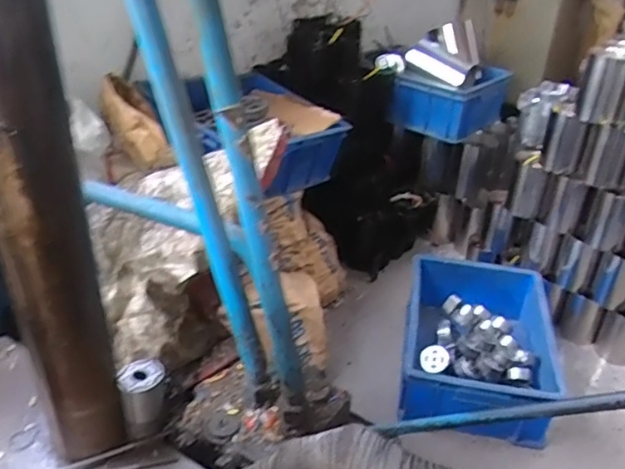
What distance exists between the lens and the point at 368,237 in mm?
1557

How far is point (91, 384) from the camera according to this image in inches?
20.09

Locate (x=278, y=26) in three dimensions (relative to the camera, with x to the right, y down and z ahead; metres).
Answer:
(-0.088, -0.542, 1.554)

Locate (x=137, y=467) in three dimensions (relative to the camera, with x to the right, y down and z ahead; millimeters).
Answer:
(-154, 206, 533)

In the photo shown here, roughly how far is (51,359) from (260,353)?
0.786 ft

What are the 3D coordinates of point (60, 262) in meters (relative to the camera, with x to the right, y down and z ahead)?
(-0.183, 0.020, 0.445)

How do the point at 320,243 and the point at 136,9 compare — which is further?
the point at 320,243

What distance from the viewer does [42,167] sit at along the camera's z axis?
1.325 ft

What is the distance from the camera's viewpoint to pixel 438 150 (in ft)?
5.33

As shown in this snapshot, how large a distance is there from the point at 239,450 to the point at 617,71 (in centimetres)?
100.6

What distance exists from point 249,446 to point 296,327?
485 mm

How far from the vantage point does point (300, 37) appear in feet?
4.89

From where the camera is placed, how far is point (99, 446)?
537mm

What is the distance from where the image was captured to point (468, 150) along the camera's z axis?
5.249ft

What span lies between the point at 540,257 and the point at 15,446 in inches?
46.20

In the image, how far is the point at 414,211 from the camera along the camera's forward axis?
1603 mm

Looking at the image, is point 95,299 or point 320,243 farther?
point 320,243

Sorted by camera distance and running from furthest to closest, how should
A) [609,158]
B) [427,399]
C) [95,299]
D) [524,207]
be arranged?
[524,207] → [609,158] → [427,399] → [95,299]

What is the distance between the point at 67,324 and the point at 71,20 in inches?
33.81

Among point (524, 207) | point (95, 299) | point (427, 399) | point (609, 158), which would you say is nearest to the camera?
point (95, 299)

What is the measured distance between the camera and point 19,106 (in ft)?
1.25

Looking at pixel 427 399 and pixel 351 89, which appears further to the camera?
pixel 351 89

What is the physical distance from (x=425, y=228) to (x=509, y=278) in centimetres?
34.5
